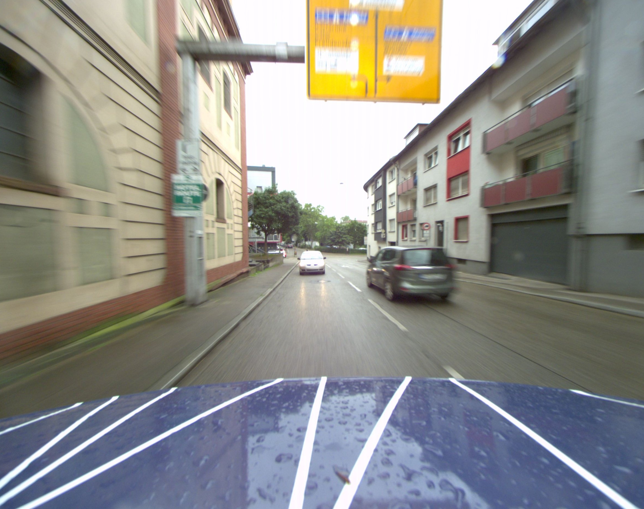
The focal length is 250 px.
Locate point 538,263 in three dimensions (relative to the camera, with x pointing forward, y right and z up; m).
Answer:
(10.41, 9.08, -0.39)

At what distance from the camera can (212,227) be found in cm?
926

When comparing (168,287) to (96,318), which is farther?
(168,287)

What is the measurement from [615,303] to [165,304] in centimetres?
1258

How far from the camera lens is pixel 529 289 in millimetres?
10123

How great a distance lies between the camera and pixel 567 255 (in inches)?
364

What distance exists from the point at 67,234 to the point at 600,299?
13487 mm

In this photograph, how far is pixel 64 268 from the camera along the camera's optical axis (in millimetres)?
3810

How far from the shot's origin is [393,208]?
90.6 ft

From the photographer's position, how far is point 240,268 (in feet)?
41.4

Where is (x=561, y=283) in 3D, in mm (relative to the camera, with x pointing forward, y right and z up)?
(9456, 9139, -1085)

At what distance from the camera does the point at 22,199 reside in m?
3.26

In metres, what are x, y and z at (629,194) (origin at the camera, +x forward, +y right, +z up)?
(7.13, 8.89, 1.73)

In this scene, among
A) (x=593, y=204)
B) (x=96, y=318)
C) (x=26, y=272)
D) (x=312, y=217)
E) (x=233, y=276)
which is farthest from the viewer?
(x=312, y=217)

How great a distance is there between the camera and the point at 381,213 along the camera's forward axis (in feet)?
101

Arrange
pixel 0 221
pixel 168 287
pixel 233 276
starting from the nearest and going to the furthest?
pixel 0 221 → pixel 168 287 → pixel 233 276

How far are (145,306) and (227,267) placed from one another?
16.9 ft

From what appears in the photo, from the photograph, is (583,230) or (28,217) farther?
(583,230)

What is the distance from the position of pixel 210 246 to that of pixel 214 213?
1.37m

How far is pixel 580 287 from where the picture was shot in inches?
332

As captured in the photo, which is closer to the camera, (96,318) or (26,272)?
(26,272)

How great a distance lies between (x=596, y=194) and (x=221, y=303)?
12399mm

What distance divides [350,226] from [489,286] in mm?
62188
